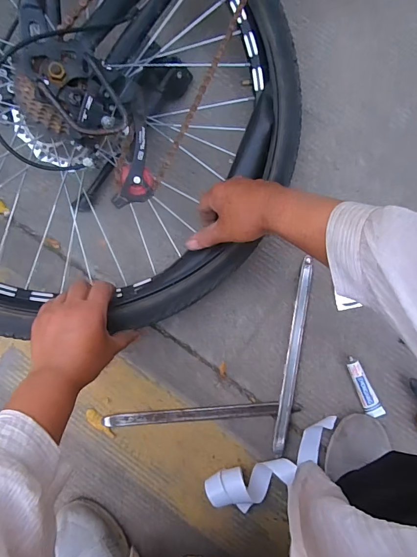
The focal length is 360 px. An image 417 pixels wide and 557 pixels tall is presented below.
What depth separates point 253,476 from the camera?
528 mm

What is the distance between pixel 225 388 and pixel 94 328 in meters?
0.239

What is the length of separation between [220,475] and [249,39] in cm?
59.2

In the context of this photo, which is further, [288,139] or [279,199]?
[288,139]

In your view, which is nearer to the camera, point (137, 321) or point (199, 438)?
point (137, 321)

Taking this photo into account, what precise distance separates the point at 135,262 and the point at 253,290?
0.609 feet

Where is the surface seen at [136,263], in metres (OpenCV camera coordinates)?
(-0.111, -0.023, 0.557)

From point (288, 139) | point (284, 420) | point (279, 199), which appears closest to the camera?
point (279, 199)

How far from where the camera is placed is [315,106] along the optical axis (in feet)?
1.820

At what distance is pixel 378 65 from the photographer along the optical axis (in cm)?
54.6

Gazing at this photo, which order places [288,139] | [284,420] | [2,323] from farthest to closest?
[284,420], [288,139], [2,323]

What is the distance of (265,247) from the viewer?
54.9 centimetres

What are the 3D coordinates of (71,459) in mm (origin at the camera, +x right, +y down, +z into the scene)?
(-207, 272, 543)

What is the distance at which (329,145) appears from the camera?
0.549 m

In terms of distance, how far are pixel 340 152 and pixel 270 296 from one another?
9.56 inches

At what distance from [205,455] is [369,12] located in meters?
0.722

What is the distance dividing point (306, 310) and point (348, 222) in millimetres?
272

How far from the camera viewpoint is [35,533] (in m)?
0.266

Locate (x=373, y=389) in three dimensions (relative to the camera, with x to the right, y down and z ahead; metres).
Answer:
(0.242, 0.163, 0.529)

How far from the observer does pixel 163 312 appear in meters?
0.456

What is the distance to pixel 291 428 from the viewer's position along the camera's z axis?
1.758 feet

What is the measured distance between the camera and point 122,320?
1.410 feet
